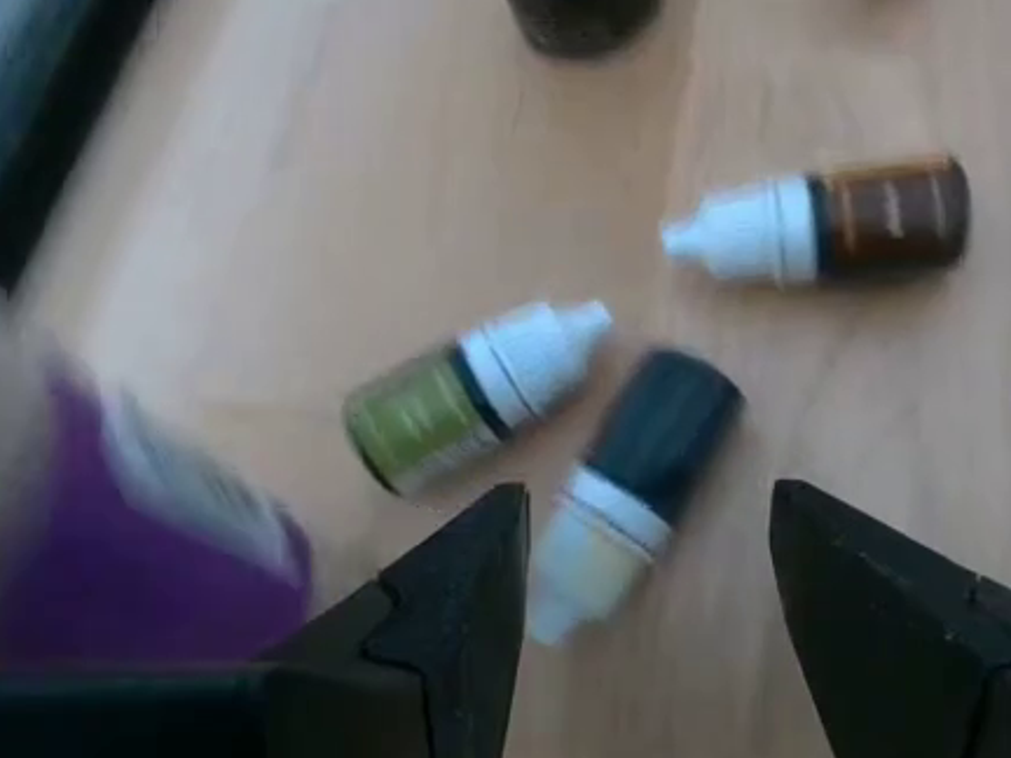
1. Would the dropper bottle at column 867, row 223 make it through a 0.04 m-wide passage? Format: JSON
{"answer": true}
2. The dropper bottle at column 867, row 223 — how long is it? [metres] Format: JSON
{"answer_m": 0.047}
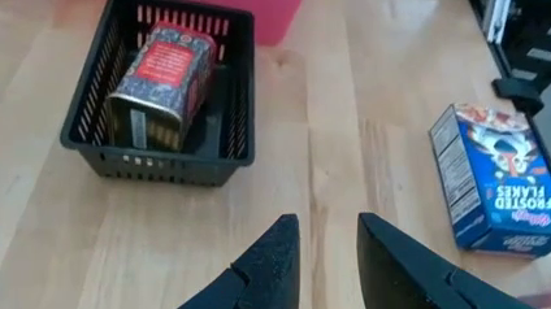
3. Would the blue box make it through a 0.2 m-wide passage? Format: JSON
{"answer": true}
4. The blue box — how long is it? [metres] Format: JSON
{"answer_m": 0.123}
